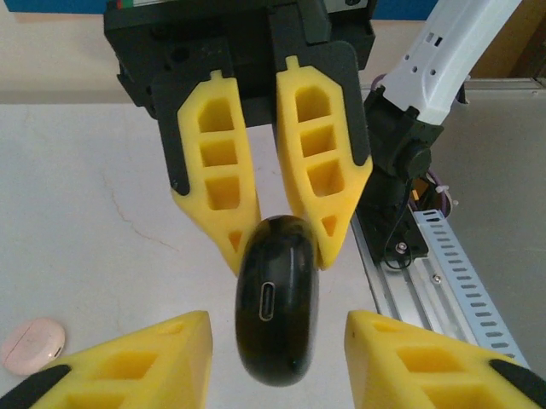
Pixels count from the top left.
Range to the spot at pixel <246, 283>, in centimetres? Close to 8.2 centimetres.
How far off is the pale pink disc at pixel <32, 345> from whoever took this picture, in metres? Somewhere near 0.296 metres.
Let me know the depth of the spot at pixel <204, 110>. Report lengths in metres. Roughly 0.104 metres.
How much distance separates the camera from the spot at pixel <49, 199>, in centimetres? About 43.6 centimetres from the camera.
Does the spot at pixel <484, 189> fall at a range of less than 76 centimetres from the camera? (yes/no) yes
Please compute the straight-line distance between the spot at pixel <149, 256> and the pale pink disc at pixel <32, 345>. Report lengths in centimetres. It's about 13.3 centimetres.
